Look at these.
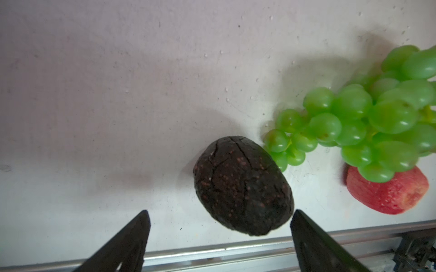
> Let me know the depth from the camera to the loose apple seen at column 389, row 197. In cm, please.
Approx. 13.7 cm
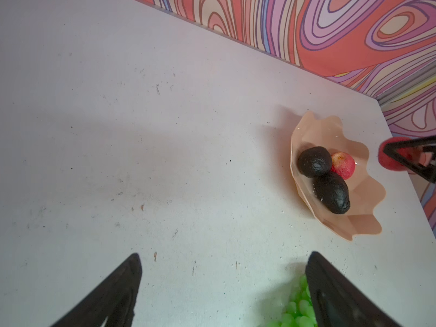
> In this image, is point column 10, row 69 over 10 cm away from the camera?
Yes
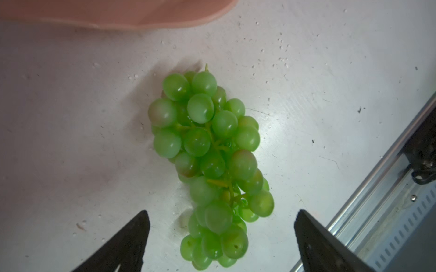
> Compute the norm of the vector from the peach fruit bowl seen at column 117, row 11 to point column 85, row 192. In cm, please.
Approx. 13.4 cm
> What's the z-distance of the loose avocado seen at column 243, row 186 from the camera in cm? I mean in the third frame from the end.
Approx. 8.1 cm
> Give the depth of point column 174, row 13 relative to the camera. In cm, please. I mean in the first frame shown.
Approx. 9.7 cm
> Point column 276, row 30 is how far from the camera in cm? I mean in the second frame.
Approx. 49.4 cm
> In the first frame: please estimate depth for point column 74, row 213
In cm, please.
Approx. 11.2 cm
